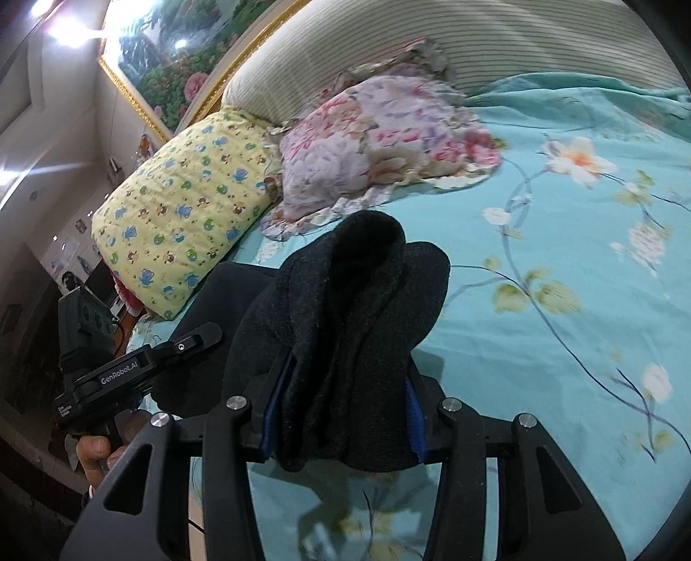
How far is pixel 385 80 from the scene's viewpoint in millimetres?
348

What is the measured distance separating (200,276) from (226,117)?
0.43 m

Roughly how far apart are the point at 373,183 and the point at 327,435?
0.40 m

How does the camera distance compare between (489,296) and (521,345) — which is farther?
(489,296)

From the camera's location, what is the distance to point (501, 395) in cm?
15.9

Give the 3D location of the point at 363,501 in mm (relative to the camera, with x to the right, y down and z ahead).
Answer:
(14, 167, 155)

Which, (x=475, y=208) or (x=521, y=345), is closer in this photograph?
(x=521, y=345)

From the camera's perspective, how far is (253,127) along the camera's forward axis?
0.56m

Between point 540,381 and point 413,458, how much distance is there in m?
0.12

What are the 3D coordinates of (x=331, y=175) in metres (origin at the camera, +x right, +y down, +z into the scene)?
(-0.024, -0.190, 0.433)

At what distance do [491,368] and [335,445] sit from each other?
5.57 inches

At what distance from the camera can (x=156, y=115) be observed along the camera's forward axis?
3.063 ft

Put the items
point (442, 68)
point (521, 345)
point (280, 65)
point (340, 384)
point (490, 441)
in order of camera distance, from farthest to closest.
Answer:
point (280, 65) > point (442, 68) > point (521, 345) > point (340, 384) > point (490, 441)

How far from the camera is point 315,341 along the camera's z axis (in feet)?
0.33

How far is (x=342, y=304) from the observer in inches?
4.40

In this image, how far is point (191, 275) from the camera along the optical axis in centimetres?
50.3

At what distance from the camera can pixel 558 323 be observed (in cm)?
15.7

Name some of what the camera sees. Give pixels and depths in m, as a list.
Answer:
- pants (346, 310): 0.113 m
- quilted yellow cartoon-print pillow (186, 207): 0.495 m
